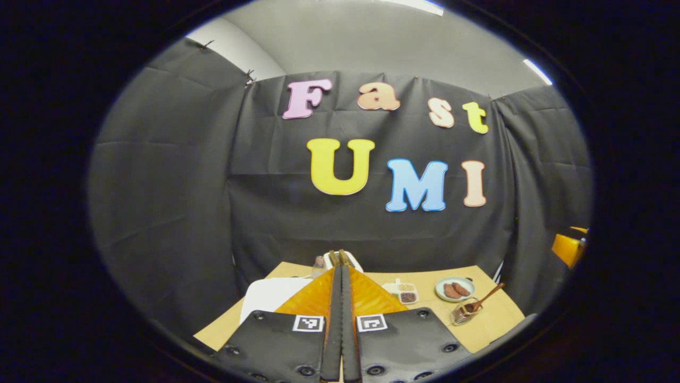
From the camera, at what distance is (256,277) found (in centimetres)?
95.8

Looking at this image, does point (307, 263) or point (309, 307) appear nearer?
point (309, 307)

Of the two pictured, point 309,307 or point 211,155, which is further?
point 211,155

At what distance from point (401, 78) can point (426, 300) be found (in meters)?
1.468

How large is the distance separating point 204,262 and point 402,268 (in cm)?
119.8

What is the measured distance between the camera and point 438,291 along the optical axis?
0.530 m

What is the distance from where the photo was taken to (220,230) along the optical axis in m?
0.838

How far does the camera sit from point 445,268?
87.8 centimetres

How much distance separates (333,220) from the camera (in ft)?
3.061

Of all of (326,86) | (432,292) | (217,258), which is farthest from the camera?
(326,86)

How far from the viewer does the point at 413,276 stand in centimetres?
73.8

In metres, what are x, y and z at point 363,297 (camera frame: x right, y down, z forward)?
(0.016, 0.077, 0.091)

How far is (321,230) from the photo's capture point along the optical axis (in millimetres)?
936

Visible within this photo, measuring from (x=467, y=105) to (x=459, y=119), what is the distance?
0.212 metres

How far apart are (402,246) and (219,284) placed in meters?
1.175

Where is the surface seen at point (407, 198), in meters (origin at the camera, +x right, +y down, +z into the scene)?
(0.381, 0.032, 0.900)
